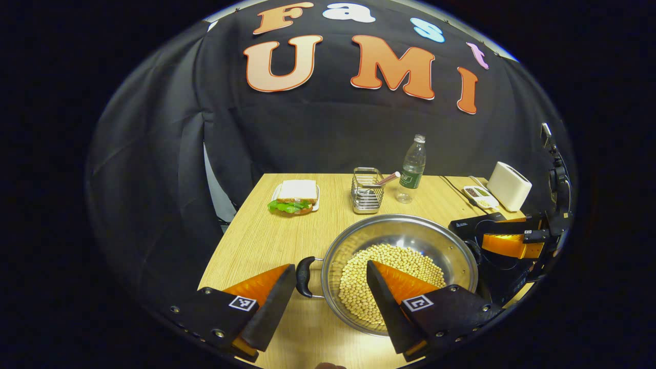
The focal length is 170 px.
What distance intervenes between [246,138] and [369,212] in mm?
615

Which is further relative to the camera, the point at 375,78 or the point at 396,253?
the point at 375,78

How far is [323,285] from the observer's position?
0.612ft

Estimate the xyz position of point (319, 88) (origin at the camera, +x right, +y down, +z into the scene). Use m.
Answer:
(-0.030, -0.421, 0.514)

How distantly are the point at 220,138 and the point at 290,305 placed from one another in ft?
2.374

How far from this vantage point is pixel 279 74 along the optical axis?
47.4 cm

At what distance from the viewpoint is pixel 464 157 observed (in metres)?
0.627

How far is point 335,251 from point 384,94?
609mm

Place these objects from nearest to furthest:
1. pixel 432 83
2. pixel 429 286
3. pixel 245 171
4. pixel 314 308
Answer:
pixel 429 286, pixel 314 308, pixel 432 83, pixel 245 171

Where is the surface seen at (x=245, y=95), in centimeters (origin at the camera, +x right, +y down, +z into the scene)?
(-33.8, -43.0, 51.4)

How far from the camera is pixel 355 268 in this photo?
0.874 ft

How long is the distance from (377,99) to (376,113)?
0.061 metres

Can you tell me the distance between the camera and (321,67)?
46.0 centimetres

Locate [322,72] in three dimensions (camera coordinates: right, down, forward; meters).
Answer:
(-0.019, -0.487, 0.473)

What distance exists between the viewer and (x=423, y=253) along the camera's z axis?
285 millimetres

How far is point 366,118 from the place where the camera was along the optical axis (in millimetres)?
570

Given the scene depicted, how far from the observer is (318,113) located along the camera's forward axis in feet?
1.883

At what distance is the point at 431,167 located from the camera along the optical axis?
2.214 feet

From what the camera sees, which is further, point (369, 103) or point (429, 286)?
point (369, 103)

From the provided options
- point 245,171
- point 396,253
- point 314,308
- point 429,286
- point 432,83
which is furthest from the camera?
point 245,171

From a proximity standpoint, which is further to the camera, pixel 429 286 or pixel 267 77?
pixel 267 77

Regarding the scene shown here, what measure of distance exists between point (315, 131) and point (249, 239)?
501mm

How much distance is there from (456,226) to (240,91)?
2.944 feet
